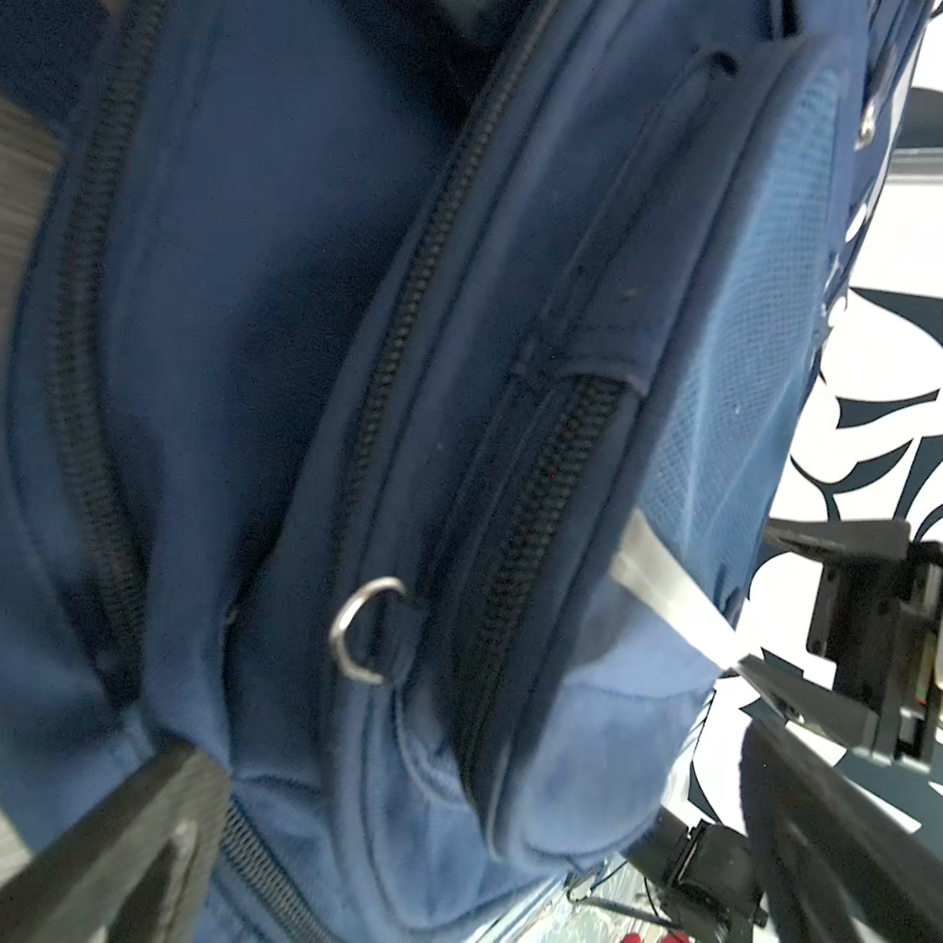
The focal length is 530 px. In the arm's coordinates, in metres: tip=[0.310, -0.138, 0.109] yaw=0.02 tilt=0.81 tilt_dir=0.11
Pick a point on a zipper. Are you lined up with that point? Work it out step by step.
Zipper: pixel (550, 486)
Where the gripper would land, going straight down: (469, 759)
Offset right in the picture ≈ 0.014 m
Offset up in the picture ≈ 0.047 m
Picture right, in the arm's axes = (cos(yaw), sin(yaw)) = (cos(0.02), sin(0.02)) = (1.000, 0.020)
Picture up, in the arm's axes = (-sin(yaw), cos(yaw)) = (-0.020, 1.000)
Move = offset right * picture right + offset up * picture up = 0.014 * (1.000, 0.020) + 0.047 * (-0.020, 1.000) = (0.013, 0.047) m
New position = tip + move = (0.310, -0.138) + (0.013, 0.047) = (0.323, -0.091) m
Distance to move = sqrt(0.013^2 + 0.047^2) = 0.049 m
Lined up (within 0.02 m)? 0.049 >= 0.02, so no
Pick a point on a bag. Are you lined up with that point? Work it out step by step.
Bag: pixel (404, 381)
Where the gripper would land, going straight down: (469, 759)
Offset right in the picture ≈ 0.002 m
Offset up in the picture ≈ 0.061 m
Picture right, in the arm's axes = (cos(yaw), sin(yaw)) = (cos(0.02), sin(0.02)) = (1.000, 0.020)
Picture up, in the arm's axes = (-sin(yaw), cos(yaw)) = (-0.020, 1.000)
Move = offset right * picture right + offset up * picture up = 0.002 * (1.000, 0.020) + 0.061 * (-0.020, 1.000) = (0.001, 0.061) m
New position = tip + move = (0.310, -0.138) + (0.001, 0.061) = (0.311, -0.077) m
Distance to move = sqrt(0.001^2 + 0.061^2) = 0.061 m
Lined up (within 0.02 m)? 0.061 >= 0.02, so no
